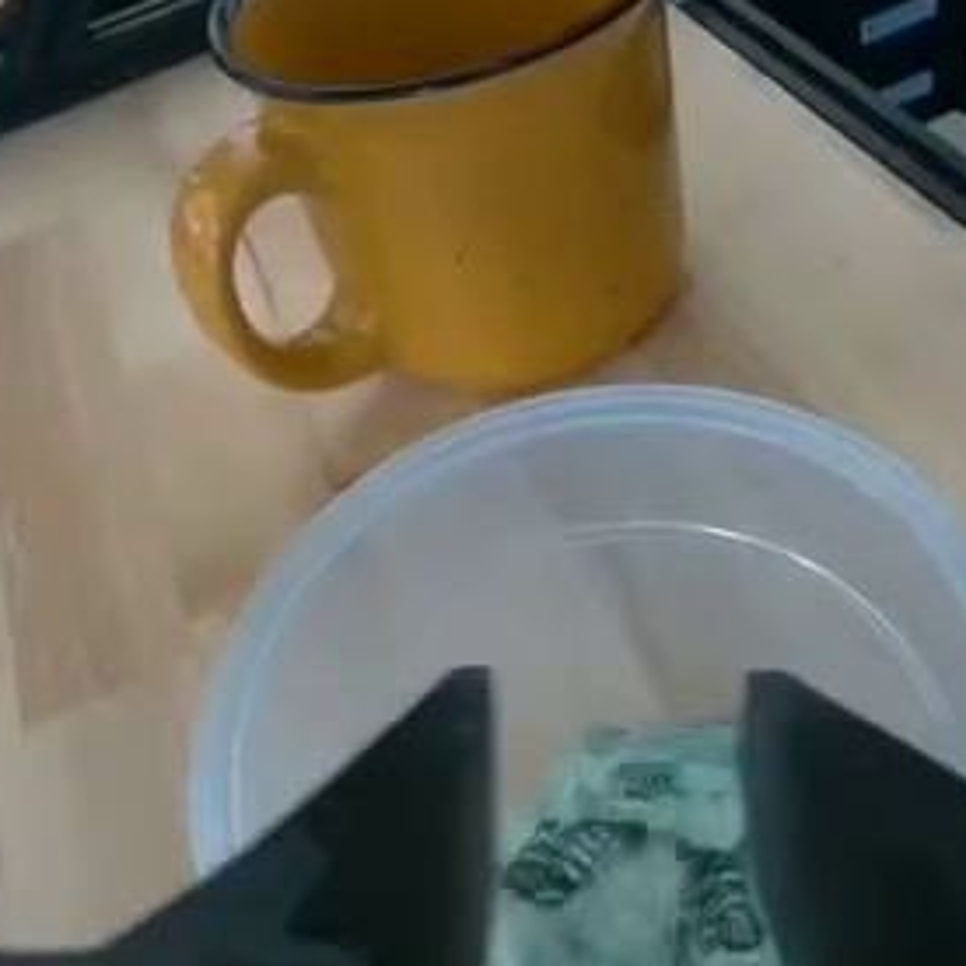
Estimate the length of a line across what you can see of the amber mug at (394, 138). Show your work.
Real size ~ 10.6 cm
Endpoints: (225, 138), (673, 138)
Apparent size = 673 - 225 = 448 px
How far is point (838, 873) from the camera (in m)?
0.080
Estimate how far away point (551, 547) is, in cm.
18.9
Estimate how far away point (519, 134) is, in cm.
24.3
